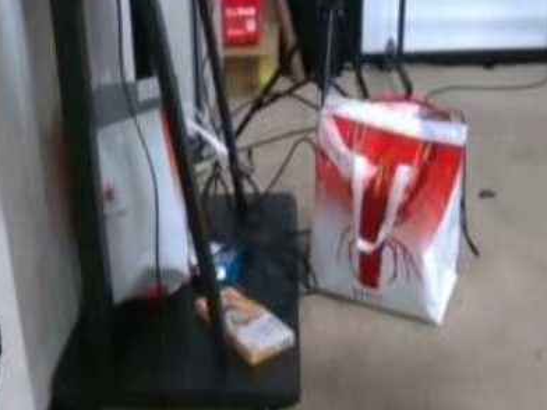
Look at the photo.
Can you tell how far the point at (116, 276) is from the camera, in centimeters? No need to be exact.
~116 cm
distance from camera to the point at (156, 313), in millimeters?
~1249 mm
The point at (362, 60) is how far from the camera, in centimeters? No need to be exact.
~297 cm
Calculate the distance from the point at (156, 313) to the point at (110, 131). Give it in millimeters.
~280 mm
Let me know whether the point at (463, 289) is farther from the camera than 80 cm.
yep
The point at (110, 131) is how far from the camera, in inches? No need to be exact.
~44 in
